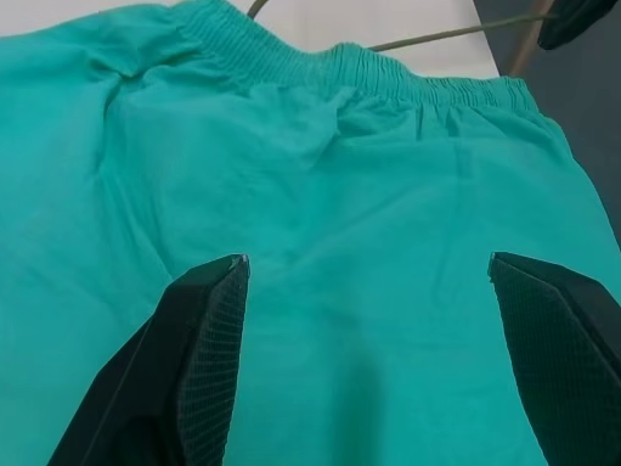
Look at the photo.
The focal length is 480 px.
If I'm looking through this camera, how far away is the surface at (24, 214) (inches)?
7.2in.
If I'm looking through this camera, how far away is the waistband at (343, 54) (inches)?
10.2in.
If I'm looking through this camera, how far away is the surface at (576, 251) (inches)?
8.0in.
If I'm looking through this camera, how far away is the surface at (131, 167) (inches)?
7.9in.
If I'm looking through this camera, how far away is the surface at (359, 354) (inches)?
6.5in.
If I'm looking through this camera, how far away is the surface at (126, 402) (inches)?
2.5in.
